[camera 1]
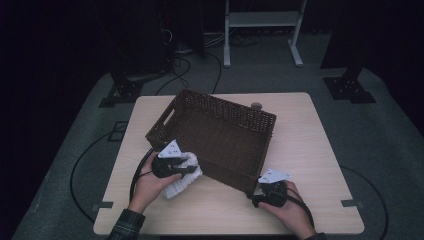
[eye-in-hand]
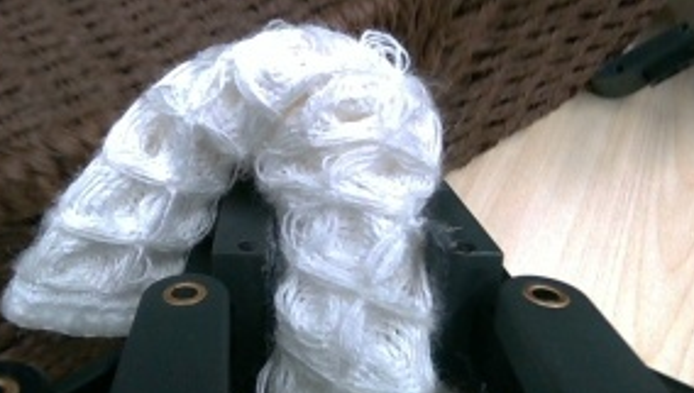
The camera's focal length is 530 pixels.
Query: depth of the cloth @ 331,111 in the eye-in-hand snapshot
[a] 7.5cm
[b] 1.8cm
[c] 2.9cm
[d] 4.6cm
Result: a
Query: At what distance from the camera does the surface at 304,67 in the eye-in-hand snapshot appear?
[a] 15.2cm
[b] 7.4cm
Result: b
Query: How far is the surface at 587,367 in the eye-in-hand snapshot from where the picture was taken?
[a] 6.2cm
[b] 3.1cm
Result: a
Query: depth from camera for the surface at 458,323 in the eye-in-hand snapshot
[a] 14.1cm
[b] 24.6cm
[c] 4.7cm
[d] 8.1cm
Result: d
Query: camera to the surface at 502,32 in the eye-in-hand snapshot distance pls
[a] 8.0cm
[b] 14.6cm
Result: b
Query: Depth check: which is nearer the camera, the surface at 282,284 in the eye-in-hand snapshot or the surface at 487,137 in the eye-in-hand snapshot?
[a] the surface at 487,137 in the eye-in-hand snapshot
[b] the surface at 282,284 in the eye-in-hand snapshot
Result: b
